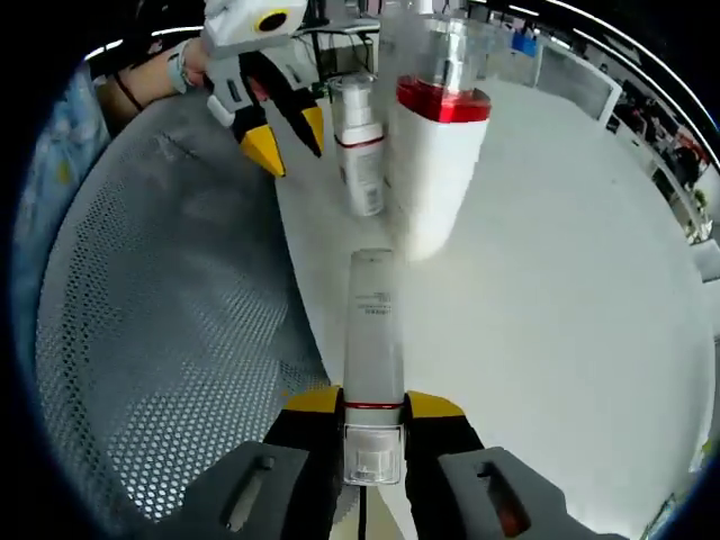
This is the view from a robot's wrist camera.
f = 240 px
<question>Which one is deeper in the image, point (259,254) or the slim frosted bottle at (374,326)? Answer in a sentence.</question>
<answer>Of the slim frosted bottle at (374,326) and point (259,254), the more distant from the viewpoint is point (259,254).</answer>
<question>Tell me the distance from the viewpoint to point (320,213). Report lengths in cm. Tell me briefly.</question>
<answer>The z-distance from the camera to point (320,213) is 20.8 cm.</answer>
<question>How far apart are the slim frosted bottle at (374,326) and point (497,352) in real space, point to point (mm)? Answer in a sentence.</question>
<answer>A straight line from the slim frosted bottle at (374,326) to point (497,352) would be 106 mm long.</answer>
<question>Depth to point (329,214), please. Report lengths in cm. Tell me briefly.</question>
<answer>Point (329,214) lies at roughly 20.7 cm from the camera.</answer>
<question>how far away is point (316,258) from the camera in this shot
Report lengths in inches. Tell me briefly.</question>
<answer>Along the camera's viewing axis, point (316,258) is 7.4 in out.</answer>
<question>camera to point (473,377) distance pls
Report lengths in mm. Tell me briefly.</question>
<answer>The distance from the camera to point (473,377) is 148 mm.</answer>
